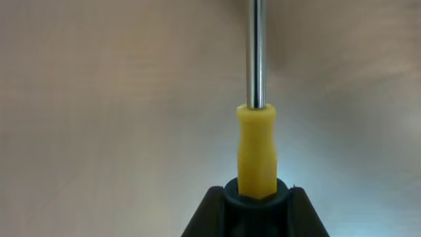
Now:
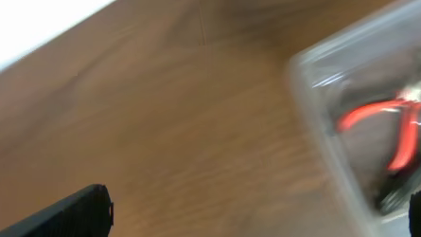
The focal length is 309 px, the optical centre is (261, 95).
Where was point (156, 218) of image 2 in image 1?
[182, 62]
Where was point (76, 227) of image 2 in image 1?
on the gripper
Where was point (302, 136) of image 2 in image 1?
[384, 14]
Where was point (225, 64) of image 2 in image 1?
out of view
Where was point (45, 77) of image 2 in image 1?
out of view
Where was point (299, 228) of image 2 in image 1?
[350, 112]
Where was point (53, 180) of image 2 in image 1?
out of view
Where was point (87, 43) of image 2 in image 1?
out of view
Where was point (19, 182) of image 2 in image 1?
out of view
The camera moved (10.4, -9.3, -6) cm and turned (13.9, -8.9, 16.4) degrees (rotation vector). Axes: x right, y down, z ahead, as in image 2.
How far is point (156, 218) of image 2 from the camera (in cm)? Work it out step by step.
Same point in image 1: (182, 62)
Lens distortion: small
Without the rotation = (182, 62) rotated by (-13.9, 8.9, -16.4) degrees = (235, 153)
Shift in x = 235 - 156 = 79 px
Pixels from centre = 235 - 261 = -26 px
Depth = (focal length × move right - pixels from centre × move ahead) / shift = (309 × 10.4 - (-26) × (-6)) / 79 = (3213.6 - 156) / 79 = 3057.6 / 79 = 38.7 cm
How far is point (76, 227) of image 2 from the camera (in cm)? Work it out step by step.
Same point in image 1: it moves with the camera, so can't triangulate
Estimated depth ≈ 7.8 cm
